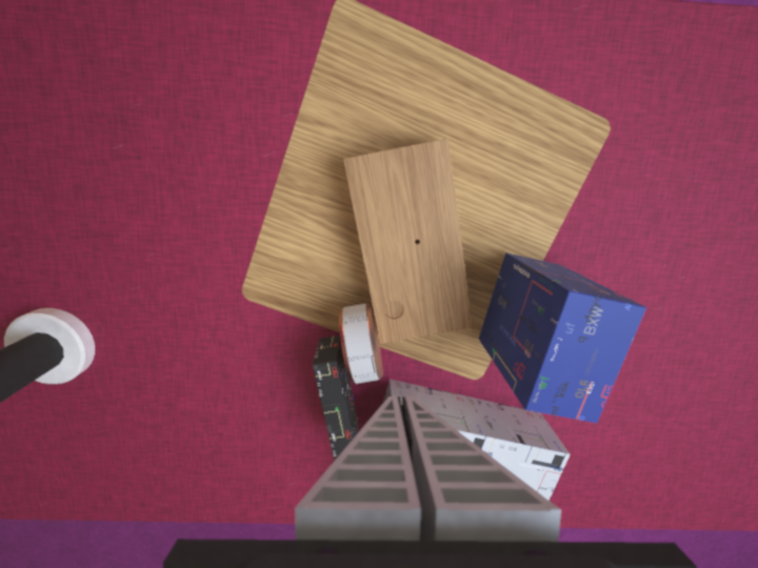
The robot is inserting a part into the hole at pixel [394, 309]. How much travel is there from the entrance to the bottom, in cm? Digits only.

0.4

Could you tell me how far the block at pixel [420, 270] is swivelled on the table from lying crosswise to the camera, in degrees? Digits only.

80

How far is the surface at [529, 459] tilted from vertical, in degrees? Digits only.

90

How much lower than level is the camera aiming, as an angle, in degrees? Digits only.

74

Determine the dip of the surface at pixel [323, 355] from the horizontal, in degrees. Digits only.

90

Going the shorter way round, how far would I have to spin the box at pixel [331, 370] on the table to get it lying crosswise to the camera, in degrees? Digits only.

81

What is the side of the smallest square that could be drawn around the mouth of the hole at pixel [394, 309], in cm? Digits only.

2.2

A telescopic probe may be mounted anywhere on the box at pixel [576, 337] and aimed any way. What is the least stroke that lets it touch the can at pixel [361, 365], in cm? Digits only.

12.1

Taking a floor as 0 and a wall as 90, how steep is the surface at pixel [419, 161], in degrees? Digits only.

0

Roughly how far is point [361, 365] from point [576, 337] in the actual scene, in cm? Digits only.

20.1

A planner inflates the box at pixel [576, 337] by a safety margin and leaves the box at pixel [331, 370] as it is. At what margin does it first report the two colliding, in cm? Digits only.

16.7

